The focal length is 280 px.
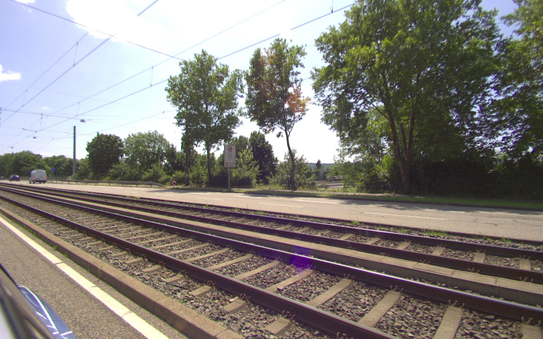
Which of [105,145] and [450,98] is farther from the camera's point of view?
[105,145]

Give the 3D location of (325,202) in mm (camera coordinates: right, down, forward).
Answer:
(3446, 1971, 16678)

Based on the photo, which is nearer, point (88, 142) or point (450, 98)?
point (450, 98)

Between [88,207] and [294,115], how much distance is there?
18466 millimetres

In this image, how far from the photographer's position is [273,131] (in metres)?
28.3

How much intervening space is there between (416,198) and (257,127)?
54.6 ft

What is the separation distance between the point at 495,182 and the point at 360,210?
53.3 feet

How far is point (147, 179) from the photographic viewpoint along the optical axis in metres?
46.9

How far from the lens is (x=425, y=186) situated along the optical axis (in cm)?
2401

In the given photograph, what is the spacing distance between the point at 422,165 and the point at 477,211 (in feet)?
42.7

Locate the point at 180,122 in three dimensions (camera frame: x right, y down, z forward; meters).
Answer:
(-11.64, -6.02, 37.90)

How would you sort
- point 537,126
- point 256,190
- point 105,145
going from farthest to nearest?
point 105,145
point 256,190
point 537,126

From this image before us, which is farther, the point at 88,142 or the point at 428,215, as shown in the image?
the point at 88,142

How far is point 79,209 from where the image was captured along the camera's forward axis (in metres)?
12.5

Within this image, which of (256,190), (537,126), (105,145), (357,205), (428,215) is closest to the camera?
(428,215)

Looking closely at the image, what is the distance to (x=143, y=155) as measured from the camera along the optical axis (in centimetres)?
5067

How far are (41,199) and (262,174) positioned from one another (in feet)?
130

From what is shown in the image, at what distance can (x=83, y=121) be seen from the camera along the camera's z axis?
36.2m

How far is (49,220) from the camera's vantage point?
9.51 metres

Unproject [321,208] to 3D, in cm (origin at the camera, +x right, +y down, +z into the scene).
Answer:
(254, 183, 1317)

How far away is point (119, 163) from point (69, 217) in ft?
160

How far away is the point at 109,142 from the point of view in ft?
197

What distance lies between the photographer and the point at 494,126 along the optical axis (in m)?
21.3
